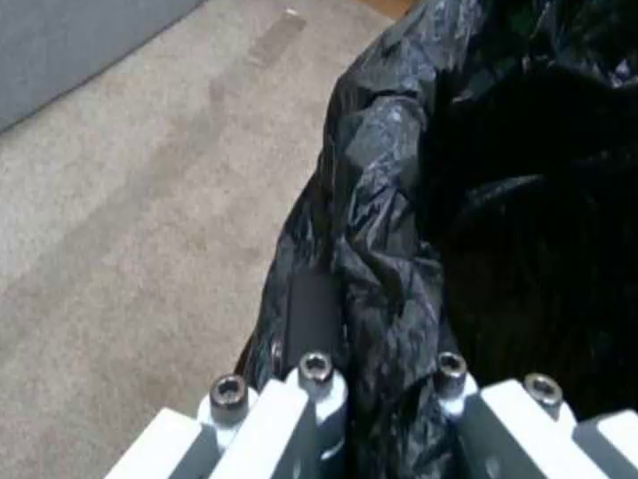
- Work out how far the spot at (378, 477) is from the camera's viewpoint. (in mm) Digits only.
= 90
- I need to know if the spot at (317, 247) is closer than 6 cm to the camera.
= Nope.
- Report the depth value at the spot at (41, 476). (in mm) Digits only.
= 329
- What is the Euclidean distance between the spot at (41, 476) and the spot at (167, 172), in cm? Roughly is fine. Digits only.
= 31
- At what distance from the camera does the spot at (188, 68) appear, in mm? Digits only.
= 699
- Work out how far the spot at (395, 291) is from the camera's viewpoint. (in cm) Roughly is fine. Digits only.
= 10
